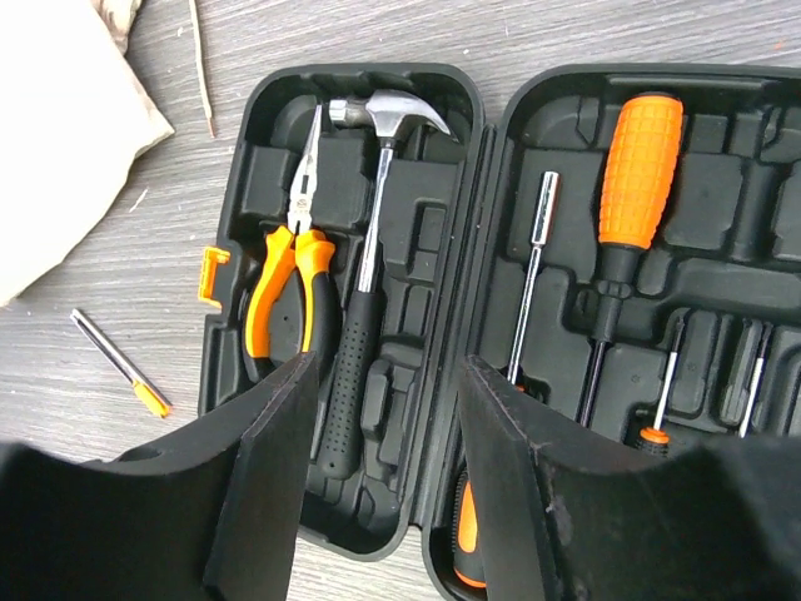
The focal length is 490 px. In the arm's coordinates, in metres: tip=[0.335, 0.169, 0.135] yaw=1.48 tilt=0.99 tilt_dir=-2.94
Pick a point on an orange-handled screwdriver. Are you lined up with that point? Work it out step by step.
Orange-handled screwdriver: pixel (638, 169)
Going straight down, the gripper lands at: (470, 352)
Error right in the image ≈ 0.075 m
Error up in the image ≈ 0.076 m
Image right, in the arm's axes = (cos(yaw), sin(yaw)) = (cos(1.48), sin(1.48)) = (0.091, 0.996)
Image up, in the arm's axes = (-sin(yaw), cos(yaw)) = (-0.996, 0.091)
Move = error right × image right + error up × image up = 0.075 × (0.091, 0.996) + 0.076 × (-0.996, 0.091) = (-0.069, 0.082) m
Goal = tip + move = (0.335, 0.169) + (-0.069, 0.082) = (0.266, 0.251) m
Length of the move = √((-0.069)² + 0.082²) = 0.107 m
Lined up (within 0.02 m)? 0.107 ≥ 0.02, so no
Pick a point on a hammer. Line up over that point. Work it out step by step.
Hammer: pixel (364, 314)
Going straight down, the gripper lands at: (470, 352)
Error right in the image ≈ -0.059 m
Error up in the image ≈ 0.019 m
Image right, in the arm's axes = (cos(yaw), sin(yaw)) = (cos(1.48), sin(1.48)) = (0.091, 0.996)
Image up, in the arm's axes = (-sin(yaw), cos(yaw)) = (-0.996, 0.091)
Move = error right × image right + error up × image up = -0.059 × (0.091, 0.996) + 0.019 × (-0.996, 0.091) = (-0.024, -0.057) m
Goal = tip + move = (0.335, 0.169) + (-0.024, -0.057) = (0.311, 0.112) m
Length of the move = √((-0.024)² + (-0.057)²) = 0.062 m
Lined up to begin with (within 0.02 m)? 0.062 ≥ 0.02, so no
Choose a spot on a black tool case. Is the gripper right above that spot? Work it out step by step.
Black tool case: pixel (432, 239)
Going straight down, the gripper lands at: (470, 352)
Error right in the image ≈ -0.020 m
Error up in the image ≈ 0.056 m
Image right, in the arm's axes = (cos(yaw), sin(yaw)) = (cos(1.48), sin(1.48)) = (0.091, 0.996)
Image up, in the arm's axes = (-sin(yaw), cos(yaw)) = (-0.996, 0.091)
Move = error right × image right + error up × image up = -0.020 × (0.091, 0.996) + 0.056 × (-0.996, 0.091) = (-0.058, -0.015) m
Goal = tip + move = (0.335, 0.169) + (-0.058, -0.015) = (0.277, 0.154) m
Length of the move = √((-0.058)² + (-0.015)²) = 0.060 m
Lined up (within 0.02 m)? 0.060 ≥ 0.02, so no
